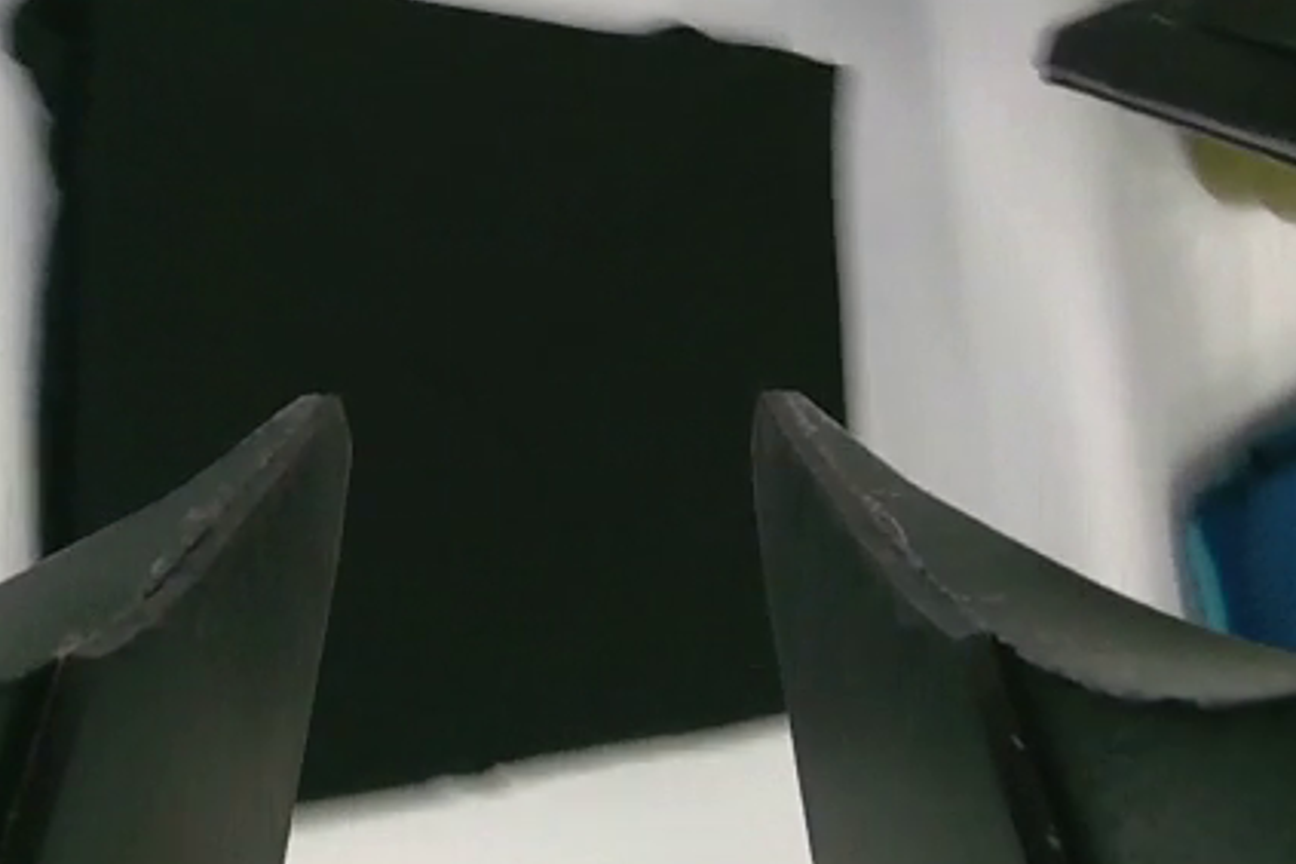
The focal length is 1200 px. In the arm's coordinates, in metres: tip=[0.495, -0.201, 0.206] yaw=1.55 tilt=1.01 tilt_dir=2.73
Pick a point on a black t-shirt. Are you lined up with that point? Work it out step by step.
Black t-shirt: pixel (442, 369)
Where the gripper would land if it went straight down: (177, 362)
Gap right in the picture ≈ 0.076 m
Gap up in the picture ≈ -0.004 m
Picture right, in the arm's axes = (cos(yaw), sin(yaw)) = (cos(1.55), sin(1.55)) = (0.021, 1.000)
Picture up, in the arm's axes = (-sin(yaw), cos(yaw)) = (-1.000, 0.021)
Move = gap right × picture right + gap up × picture up = 0.076 × (0.021, 1.000) + (-0.004) × (-1.000, 0.021) = (0.006, 0.076) m
Goal = tip + move = (0.495, -0.201) + (0.006, 0.076) = (0.501, -0.125) m
Distance to move = √(0.006² + 0.076²) = 0.076 m
Lined up (within 0.02 m)? 0.076 ≥ 0.02, so no
